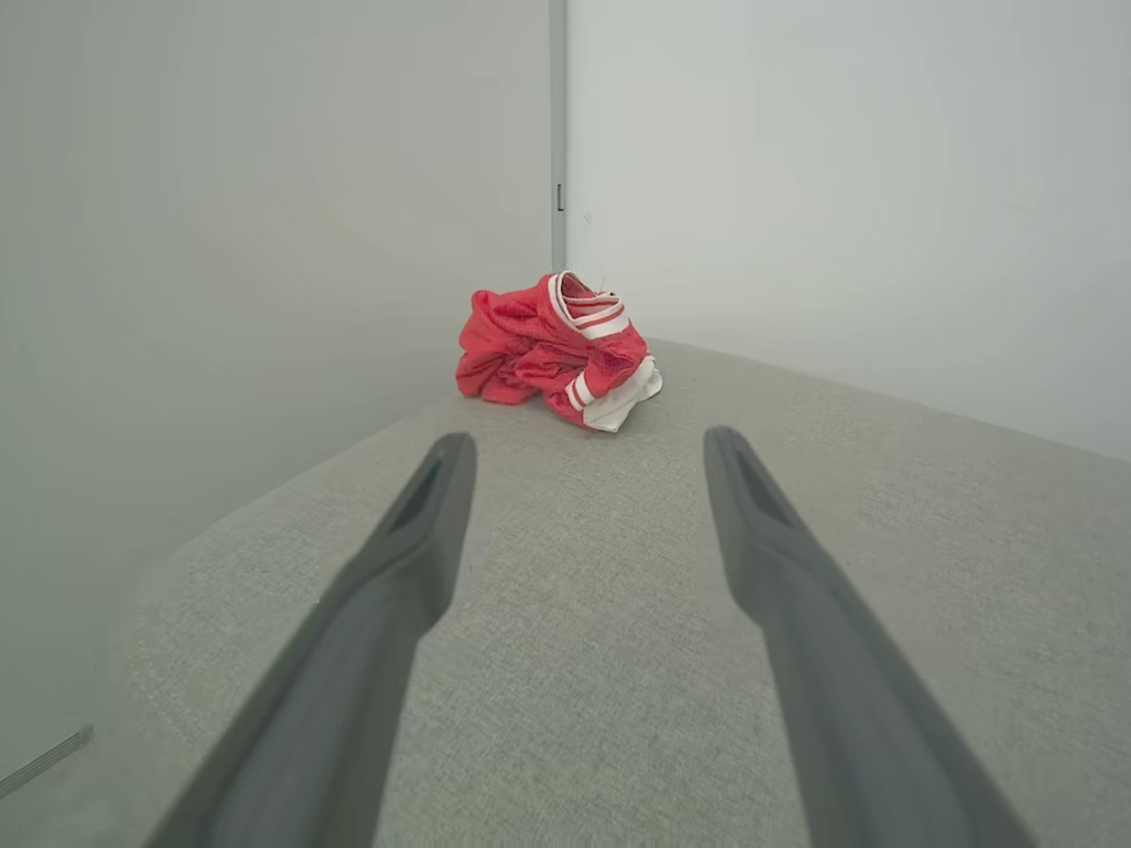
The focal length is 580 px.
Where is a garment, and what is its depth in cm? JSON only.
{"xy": [550, 339], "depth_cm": 42.8}
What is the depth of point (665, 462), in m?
0.387
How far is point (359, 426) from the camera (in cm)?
64.8
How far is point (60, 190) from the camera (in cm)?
37.5
